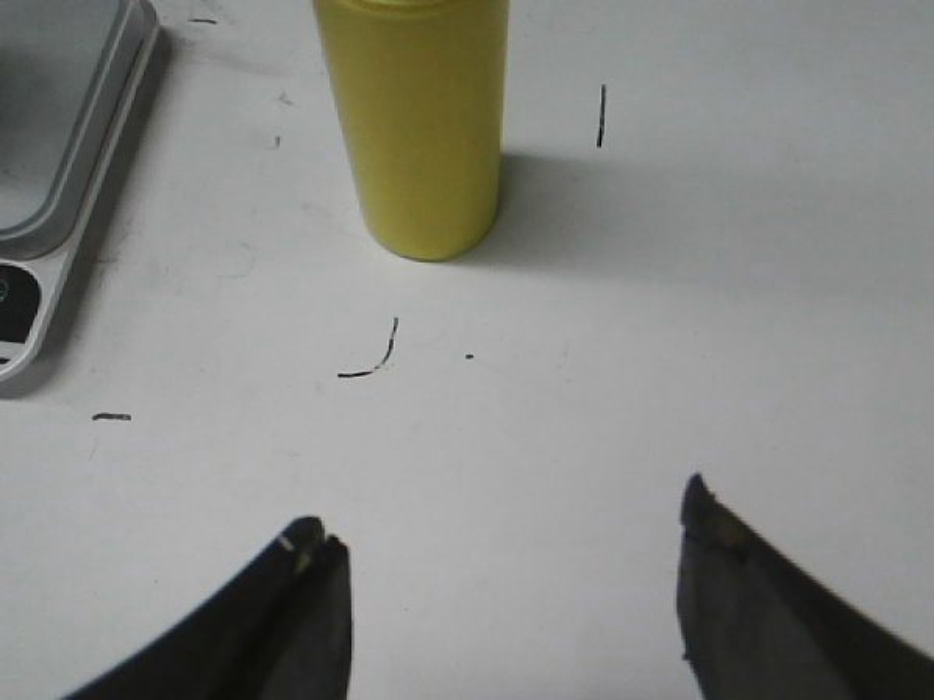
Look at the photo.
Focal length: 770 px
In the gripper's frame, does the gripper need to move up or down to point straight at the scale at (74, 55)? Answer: up
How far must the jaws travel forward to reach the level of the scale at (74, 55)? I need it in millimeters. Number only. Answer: 265
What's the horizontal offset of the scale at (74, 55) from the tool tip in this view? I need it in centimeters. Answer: left: 18.9
